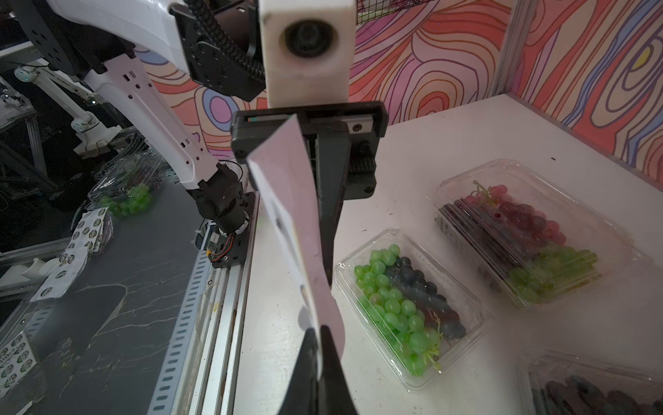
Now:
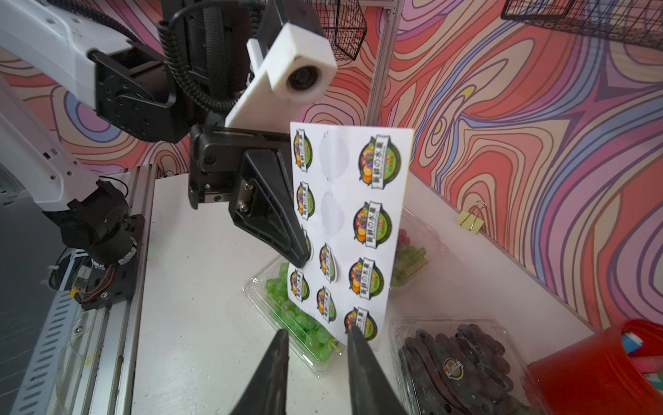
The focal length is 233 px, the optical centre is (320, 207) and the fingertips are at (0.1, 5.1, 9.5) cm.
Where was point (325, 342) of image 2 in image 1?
[419, 353]
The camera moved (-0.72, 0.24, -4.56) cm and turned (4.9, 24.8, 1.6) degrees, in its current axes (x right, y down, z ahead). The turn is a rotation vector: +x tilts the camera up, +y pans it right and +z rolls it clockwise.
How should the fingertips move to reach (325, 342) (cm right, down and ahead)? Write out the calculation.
Match in image 1: (419, 353)
Lens distortion: small
Without the rotation = (419, 353) rotated by (-4.9, -24.8, -1.6) degrees = (319, 367)
Disparity in y = 367 - 342 = 25 px
Pixels from centre = 367 - 207 = 160 px
Depth = (focal length × move down - pixels from centre × move ahead) / disparity = (233 × 0.24 - 160 × (-4.56)) / 25 = (55.92 - (-729.6)) / 25 = 785.52 / 25 = 31.4 cm
Right of the camera ≈ 0.7 cm
Down from the camera ≈ 17.1 cm
Offset = (right, down, depth) - fingertips = (0.7, 17.1, 31.4) - (0.1, 5.1, 9.5) = (0.6, 12.0, 21.9) cm
Between the fingers? no
